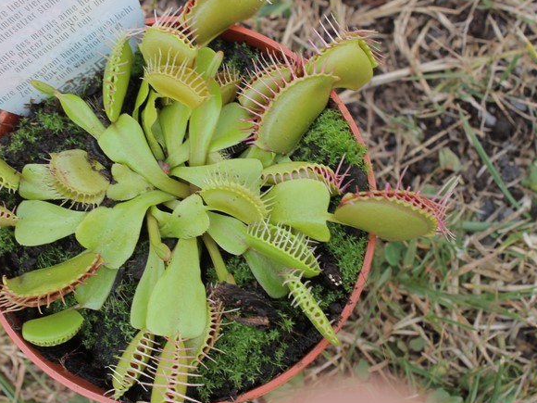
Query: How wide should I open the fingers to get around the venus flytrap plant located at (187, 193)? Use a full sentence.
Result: The estimated width of the venus flytrap plant located at (187, 193) is 9.5 centimeters.
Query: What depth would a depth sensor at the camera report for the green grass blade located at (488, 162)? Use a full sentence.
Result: Measured from the camera, the green grass blade located at (488, 162) is 23.1 centimeters away.
